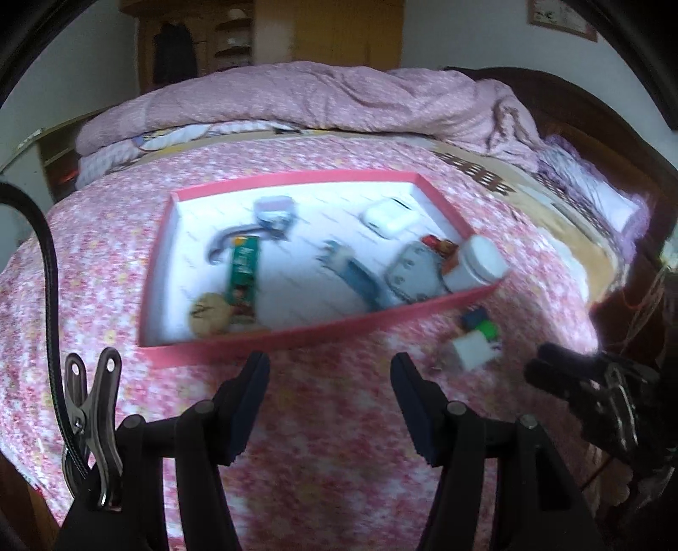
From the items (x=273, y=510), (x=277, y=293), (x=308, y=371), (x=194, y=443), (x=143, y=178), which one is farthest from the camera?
(x=143, y=178)

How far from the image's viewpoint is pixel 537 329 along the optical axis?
0.641ft

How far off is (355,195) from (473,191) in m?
0.23

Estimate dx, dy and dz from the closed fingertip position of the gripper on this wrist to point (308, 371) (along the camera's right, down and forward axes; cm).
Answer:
(-1.2, 1.7, 2.9)

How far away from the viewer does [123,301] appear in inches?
6.73

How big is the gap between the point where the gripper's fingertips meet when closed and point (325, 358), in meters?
0.04

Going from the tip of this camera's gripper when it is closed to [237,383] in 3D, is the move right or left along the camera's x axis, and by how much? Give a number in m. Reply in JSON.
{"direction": "left", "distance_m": 0.033}

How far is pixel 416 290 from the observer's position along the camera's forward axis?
201 mm

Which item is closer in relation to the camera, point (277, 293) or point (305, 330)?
point (305, 330)

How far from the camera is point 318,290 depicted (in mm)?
196

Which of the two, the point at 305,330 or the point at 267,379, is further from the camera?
the point at 305,330

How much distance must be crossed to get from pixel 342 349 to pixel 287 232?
0.391ft

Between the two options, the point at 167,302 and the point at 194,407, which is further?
the point at 167,302

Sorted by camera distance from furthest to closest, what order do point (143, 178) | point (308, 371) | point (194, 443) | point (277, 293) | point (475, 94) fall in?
point (475, 94) > point (143, 178) > point (277, 293) > point (308, 371) > point (194, 443)

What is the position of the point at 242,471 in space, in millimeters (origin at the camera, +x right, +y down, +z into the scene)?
(-49, 103, 115)

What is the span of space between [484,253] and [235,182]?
9.37 inches

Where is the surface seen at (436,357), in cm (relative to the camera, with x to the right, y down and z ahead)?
(7.9, 4.9, 17.4)

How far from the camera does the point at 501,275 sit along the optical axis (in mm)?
174

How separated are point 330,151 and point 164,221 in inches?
13.89

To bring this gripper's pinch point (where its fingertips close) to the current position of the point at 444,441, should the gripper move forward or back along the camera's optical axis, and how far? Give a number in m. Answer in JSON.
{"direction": "back", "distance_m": 0.067}

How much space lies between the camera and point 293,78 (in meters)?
0.59

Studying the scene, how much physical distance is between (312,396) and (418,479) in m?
0.09

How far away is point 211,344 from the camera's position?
0.437ft

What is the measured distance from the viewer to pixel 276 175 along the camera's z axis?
246 mm

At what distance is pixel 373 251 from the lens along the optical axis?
0.23 m

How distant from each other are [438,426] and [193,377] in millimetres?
145

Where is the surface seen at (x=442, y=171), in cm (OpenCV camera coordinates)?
(21.2, -21.9, 41.2)
